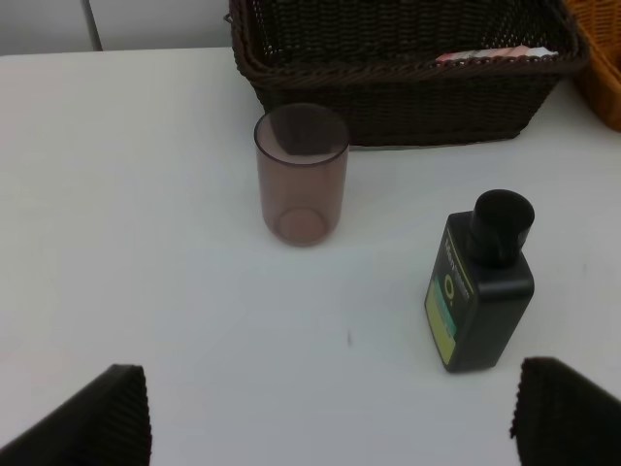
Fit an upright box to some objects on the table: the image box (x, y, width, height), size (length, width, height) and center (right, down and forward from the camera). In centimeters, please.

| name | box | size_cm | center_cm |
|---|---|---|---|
| black bottle | [425, 190, 110, 182] | [6.3, 3.2, 13.6] | [10.2, 3.4, 37.0] |
| translucent brown cup | [254, 104, 94, 142] | [6.5, 6.2, 9.5] | [-0.7, -3.9, 45.4] |

